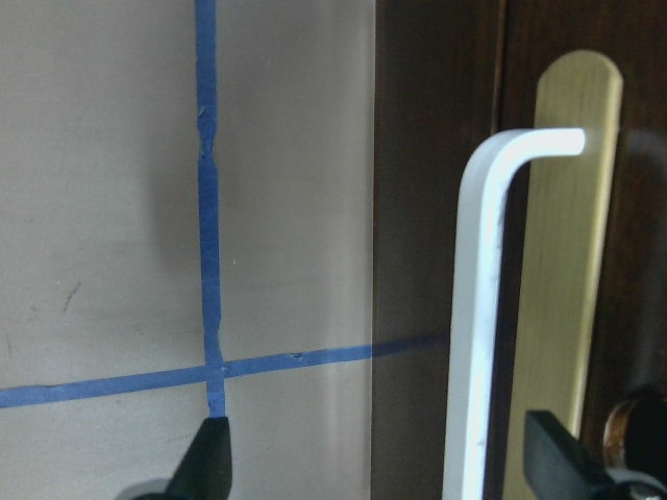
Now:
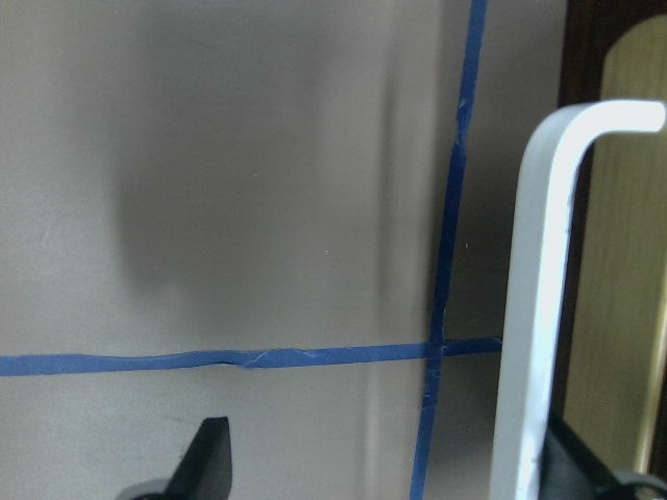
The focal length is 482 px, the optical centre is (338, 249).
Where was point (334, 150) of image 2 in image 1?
[47, 174]
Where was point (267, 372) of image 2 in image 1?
[11, 411]
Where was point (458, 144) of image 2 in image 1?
[204, 155]
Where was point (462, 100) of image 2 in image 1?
[201, 108]
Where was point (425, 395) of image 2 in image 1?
hidden
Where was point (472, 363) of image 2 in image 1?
[263, 381]
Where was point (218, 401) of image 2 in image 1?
out of view
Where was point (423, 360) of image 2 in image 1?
[201, 384]
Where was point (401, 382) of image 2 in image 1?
[179, 408]
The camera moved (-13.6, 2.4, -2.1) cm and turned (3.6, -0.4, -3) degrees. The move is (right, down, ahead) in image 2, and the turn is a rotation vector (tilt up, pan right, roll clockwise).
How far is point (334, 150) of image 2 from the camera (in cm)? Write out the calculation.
Same point in image 1: (47, 174)
Lens distortion: small
Corrected for the turn = (47, 174) rotated by (-3.6, 0.4, 3) degrees = (58, 190)
Parallax in x = 58 - 334 = -276 px
Pixels from centre = 58 - 338 = -280 px
Depth = (focal length * move right - pixels from centre * move ahead) / parallax = (482 * (-13.6) - (-280) * (-2.1)) / (-276) = (-6555.2 - 588) / (-276) = -7143.2 / (-276) = 25.9 cm
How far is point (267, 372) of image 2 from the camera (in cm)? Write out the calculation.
Same point in image 1: (11, 411)
Lens distortion: small
Corrected for the turn = (11, 411) rotated by (-3.6, 0.4, 3) degrees = (0, 427)
Parallax in x = 0 - 267 = -267 px
Pixels from centre = 0 - 338 = -338 px
Depth = (focal length * move right - pixels from centre * move ahead) / parallax = (482 * (-13.6) - (-338) * (-2.1)) / (-267) = (-6555.2 - 709.8) / (-267) = -7265 / (-267) = 27.2 cm
